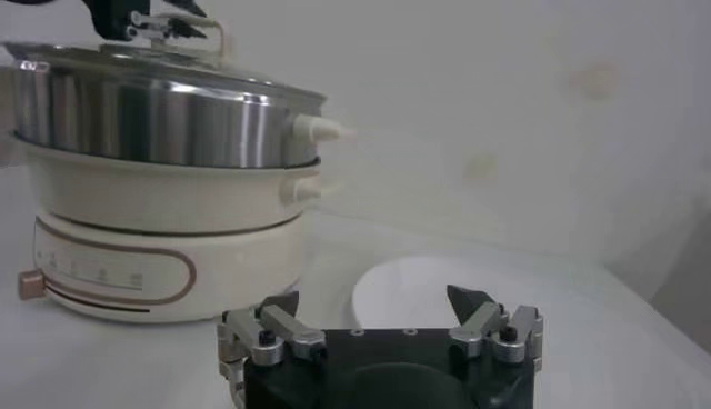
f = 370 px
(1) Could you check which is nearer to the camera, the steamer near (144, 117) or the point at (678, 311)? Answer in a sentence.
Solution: Looking at the steamer near (144, 117) and the point at (678, 311), what sits nearer the lens is the steamer near (144, 117).
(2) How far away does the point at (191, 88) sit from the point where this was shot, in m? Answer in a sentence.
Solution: The range from the camera to the point at (191, 88) is 0.277 m.
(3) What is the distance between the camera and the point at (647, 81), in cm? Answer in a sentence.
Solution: In camera coordinates, the point at (647, 81) has a depth of 60.0 cm.
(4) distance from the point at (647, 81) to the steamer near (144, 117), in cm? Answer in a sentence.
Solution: The distance from the point at (647, 81) to the steamer near (144, 117) is 73.2 cm.
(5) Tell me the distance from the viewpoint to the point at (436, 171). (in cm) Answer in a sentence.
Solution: The distance from the camera to the point at (436, 171) is 70.9 cm.
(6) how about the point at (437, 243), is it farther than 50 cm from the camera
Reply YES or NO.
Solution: YES
